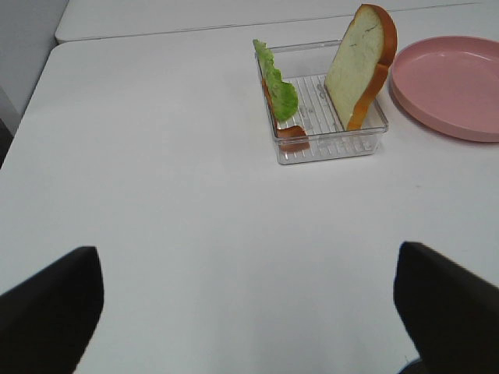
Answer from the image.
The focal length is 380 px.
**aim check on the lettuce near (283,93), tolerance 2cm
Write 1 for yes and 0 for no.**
0

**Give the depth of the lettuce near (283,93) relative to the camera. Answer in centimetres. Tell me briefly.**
Estimated at 49.9cm.

